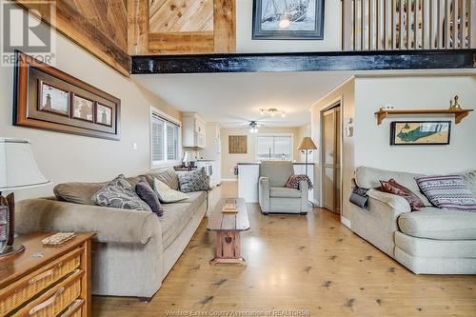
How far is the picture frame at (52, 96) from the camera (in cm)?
186.7
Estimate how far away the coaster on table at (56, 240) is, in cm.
127.1
